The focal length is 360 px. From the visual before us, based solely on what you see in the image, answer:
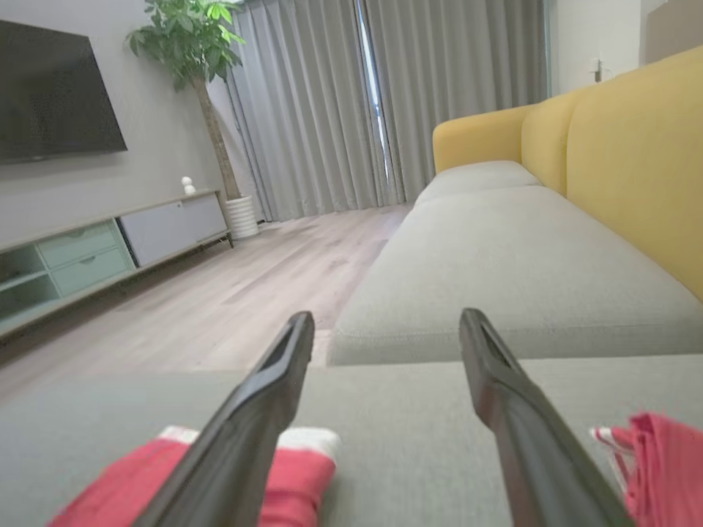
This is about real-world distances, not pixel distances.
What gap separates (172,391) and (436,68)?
3.47 m

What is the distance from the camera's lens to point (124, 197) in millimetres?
2589

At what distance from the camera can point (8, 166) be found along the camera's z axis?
6.439 feet

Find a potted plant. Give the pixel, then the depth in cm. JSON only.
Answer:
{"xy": [190, 45], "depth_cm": 291.2}

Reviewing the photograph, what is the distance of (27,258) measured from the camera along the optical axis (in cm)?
178.0

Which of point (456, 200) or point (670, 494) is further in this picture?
point (456, 200)

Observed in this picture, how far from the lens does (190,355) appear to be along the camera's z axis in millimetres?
1353

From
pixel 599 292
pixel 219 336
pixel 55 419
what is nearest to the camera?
pixel 55 419

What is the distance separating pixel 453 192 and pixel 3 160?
2.18 m

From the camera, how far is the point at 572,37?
2152mm

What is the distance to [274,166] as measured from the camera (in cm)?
393.6

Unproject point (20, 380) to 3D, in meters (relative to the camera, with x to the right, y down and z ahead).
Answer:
(-1.318, 0.465, 1.459)

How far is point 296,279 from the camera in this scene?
1.97 m

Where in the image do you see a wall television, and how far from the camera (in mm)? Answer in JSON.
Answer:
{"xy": [8, 96], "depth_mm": 1925}

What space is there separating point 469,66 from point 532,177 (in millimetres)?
2048

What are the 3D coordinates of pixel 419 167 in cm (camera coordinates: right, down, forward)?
(65.5, -92.3, 350.3)

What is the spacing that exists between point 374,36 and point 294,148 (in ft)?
4.11

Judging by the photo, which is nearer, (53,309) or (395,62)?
(53,309)

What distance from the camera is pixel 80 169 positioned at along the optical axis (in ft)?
7.62
